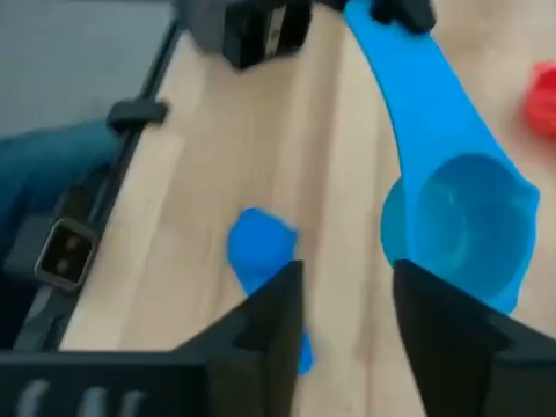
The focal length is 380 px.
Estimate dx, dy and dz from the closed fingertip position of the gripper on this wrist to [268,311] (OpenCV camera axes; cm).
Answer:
(-2.2, 0.1, -3.5)

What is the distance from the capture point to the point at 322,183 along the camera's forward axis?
320mm

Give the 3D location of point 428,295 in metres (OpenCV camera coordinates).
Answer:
(0.032, 0.019, 0.077)

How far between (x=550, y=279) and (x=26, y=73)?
7.023ft

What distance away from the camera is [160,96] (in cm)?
39.3

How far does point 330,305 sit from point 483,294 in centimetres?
13.6

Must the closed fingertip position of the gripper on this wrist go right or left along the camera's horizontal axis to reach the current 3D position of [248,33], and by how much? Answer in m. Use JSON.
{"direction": "left", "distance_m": 0.037}

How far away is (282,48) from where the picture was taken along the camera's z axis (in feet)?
0.80

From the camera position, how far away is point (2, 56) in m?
1.87

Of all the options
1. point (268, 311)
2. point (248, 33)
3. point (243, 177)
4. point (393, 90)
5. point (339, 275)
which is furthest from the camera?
point (243, 177)

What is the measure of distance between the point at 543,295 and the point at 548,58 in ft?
0.80

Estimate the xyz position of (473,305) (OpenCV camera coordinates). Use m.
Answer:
(0.039, 0.019, 0.071)

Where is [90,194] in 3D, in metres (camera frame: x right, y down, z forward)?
(-0.162, -0.013, 0.340)

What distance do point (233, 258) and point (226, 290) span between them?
2.5cm

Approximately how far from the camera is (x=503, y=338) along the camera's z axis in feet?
0.19

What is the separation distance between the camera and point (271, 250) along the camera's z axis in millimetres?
285

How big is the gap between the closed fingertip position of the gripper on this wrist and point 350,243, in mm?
189

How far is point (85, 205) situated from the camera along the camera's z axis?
32.2 cm

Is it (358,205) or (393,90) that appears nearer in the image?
(393,90)

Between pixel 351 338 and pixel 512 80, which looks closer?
pixel 351 338

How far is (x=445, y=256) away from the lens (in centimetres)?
16.1

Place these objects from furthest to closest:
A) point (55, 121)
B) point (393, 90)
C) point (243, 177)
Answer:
point (55, 121) > point (243, 177) > point (393, 90)

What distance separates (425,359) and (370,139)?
0.28 m

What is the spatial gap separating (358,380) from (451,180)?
15.9 centimetres

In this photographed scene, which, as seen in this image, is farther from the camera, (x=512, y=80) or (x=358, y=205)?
(x=512, y=80)

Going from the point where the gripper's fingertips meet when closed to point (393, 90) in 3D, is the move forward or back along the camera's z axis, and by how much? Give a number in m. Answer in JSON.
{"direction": "forward", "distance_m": 0.034}

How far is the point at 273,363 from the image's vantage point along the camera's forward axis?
0.209 feet
